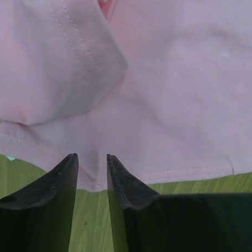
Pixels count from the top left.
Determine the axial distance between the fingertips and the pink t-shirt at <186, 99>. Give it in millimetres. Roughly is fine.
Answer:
47 mm.
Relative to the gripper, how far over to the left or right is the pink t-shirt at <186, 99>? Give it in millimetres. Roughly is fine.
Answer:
Right: 75 mm.
